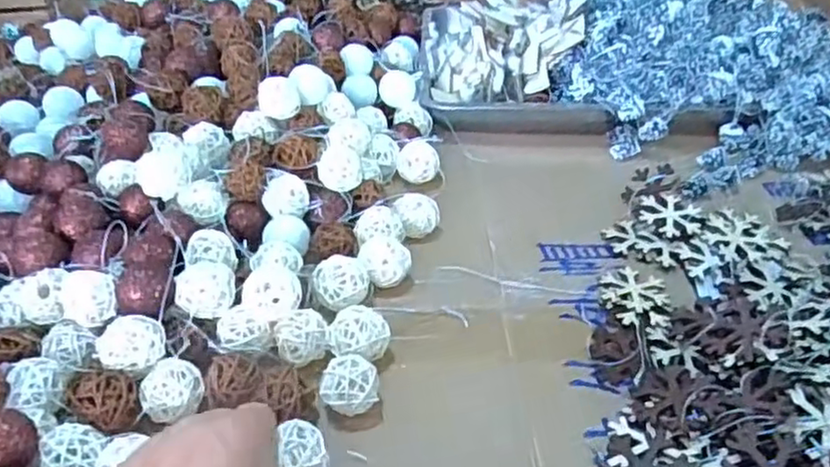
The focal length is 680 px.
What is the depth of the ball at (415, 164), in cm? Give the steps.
Endpoints: (419, 139), (418, 184)
True size: about 4.5 cm
Size in the image = sqrt((419 - 418)^2 + (184 - 139)^2) = 45 px
Depth = focal length * true size / size in the image = 680 * 4.5 / 45 = 68.0 cm
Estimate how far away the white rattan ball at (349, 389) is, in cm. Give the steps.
Endpoints: (349, 354), (349, 416)
True size: about 4.1 cm
Size in the image = 416 - 354 = 62 px
Depth = focal length * true size / size in the image = 680 * 4.1 / 62 = 45.0 cm
